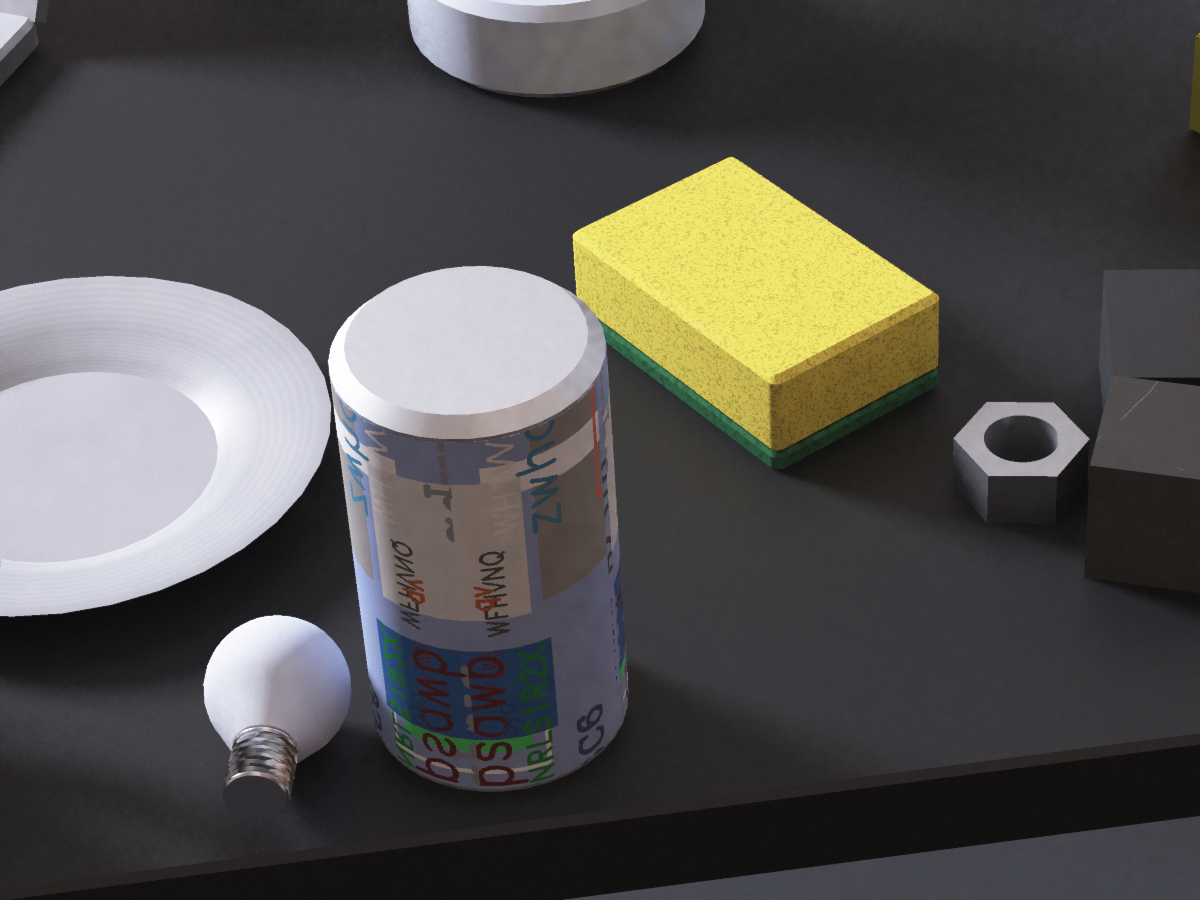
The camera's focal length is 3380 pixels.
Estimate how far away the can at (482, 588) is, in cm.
85.8
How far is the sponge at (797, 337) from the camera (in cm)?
101.2
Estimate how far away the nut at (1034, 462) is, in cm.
90.8
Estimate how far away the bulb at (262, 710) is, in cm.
88.2
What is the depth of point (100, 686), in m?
0.89
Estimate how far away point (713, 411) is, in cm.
96.1
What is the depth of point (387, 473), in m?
0.79
